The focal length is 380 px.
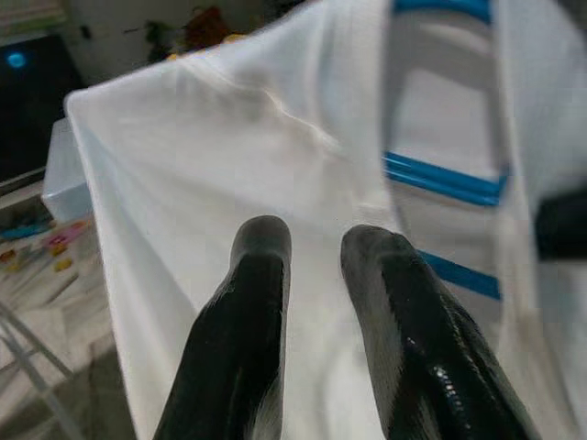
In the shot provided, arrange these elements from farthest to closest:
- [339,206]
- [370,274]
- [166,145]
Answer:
[166,145] → [339,206] → [370,274]

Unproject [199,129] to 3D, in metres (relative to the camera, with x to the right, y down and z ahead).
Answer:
(-0.053, -0.049, 0.201)

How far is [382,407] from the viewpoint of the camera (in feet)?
0.219

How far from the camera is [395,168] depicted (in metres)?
0.165

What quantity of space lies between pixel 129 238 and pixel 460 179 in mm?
188

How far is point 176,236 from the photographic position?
224 millimetres

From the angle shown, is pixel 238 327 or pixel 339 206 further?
pixel 339 206

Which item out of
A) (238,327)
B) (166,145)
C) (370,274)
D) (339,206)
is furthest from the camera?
(166,145)

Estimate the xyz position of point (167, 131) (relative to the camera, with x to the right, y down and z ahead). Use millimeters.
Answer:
(-74, -50, 209)

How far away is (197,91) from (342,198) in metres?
0.095

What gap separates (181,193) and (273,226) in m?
0.142

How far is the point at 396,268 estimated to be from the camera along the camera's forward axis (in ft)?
0.239

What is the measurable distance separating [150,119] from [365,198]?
130 mm

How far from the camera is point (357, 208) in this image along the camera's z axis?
0.170 m

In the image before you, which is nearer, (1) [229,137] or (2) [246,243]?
(2) [246,243]

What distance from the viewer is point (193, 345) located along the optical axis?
0.200 ft

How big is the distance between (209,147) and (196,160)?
0.039ft

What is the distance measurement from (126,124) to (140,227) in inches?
2.44

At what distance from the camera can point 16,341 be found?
0.828 metres

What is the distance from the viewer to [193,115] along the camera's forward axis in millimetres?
200

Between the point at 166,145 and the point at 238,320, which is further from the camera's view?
the point at 166,145

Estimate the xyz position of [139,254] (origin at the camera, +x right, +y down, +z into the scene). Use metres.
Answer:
(-0.097, 0.021, 0.226)

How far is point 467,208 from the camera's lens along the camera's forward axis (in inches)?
6.46
